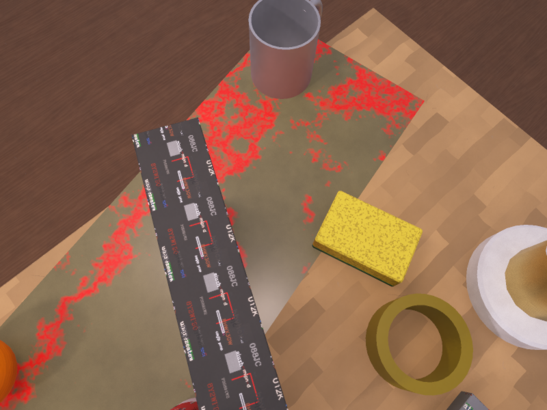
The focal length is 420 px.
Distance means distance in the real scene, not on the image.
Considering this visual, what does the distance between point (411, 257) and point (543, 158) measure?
254 millimetres

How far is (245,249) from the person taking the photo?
1.666 feet

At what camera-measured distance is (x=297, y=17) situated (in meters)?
0.542

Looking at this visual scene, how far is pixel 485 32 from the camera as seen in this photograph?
150.9cm

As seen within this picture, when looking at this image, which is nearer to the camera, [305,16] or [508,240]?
[508,240]

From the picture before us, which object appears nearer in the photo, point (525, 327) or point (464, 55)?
point (525, 327)

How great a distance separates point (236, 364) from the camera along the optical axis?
282 millimetres

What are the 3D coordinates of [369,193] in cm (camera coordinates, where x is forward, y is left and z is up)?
(53.6, -12.4, 1.5)

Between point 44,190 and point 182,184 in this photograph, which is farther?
point 44,190

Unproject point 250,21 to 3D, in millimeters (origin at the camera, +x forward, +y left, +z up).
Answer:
(497, 27, 219)

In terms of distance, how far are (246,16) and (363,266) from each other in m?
1.292

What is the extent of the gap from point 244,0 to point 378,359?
56.88 inches

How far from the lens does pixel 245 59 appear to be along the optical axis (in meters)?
0.601

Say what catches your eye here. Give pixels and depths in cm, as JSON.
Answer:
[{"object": "sponge", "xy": [368, 239], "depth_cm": 48.1}, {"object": "mug", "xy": [283, 31], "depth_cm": 57.2}]

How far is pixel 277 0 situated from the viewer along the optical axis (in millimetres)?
521

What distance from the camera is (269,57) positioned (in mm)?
503

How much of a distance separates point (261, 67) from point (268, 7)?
7.5cm

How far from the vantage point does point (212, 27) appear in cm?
148.7
